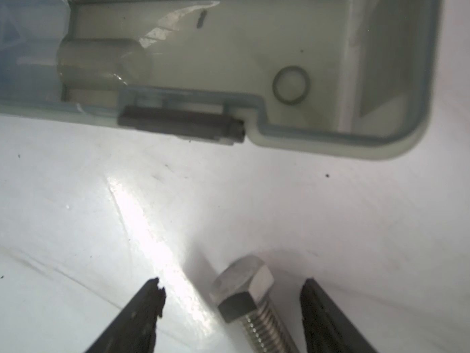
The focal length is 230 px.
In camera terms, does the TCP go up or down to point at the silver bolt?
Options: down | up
up

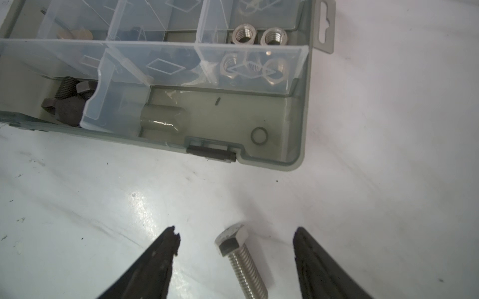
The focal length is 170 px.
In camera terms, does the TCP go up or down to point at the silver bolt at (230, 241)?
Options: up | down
down

